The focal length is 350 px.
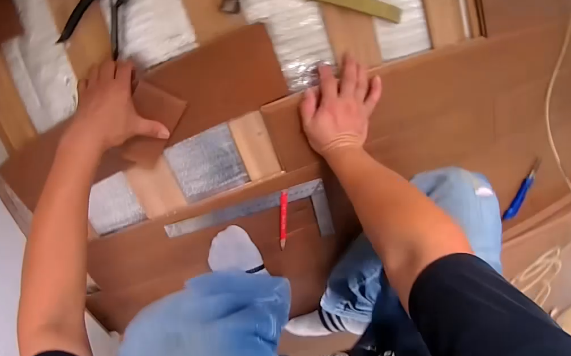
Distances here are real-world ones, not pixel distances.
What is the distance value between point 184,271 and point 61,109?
38.9 cm

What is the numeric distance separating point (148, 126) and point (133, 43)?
14.1 centimetres

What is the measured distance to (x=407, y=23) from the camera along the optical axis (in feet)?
1.808

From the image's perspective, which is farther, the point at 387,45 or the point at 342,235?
the point at 342,235

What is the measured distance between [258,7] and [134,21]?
0.645 feet

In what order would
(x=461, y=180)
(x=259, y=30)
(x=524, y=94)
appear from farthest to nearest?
(x=524, y=94) > (x=259, y=30) > (x=461, y=180)

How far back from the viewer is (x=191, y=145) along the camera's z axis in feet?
1.907

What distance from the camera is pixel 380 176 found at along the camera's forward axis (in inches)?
17.55

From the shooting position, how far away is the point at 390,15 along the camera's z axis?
20.40 inches

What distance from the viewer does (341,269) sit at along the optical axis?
2.341ft

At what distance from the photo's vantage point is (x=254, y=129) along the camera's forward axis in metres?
0.583

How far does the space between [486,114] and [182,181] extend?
0.626m

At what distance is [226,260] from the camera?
636 mm

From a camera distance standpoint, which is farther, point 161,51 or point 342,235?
point 342,235

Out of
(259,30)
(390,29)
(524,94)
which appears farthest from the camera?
(524,94)

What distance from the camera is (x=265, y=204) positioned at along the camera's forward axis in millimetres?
625

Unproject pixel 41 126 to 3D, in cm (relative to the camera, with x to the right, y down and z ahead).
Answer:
(-43.2, -8.8, 50.5)

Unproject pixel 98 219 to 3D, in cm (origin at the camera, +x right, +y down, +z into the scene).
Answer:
(-36.6, 8.2, 61.4)

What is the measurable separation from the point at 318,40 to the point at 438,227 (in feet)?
1.192

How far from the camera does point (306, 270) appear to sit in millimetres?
727

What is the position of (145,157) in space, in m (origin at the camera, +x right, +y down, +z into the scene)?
(-0.227, -0.033, 0.538)

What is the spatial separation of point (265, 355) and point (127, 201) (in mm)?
411
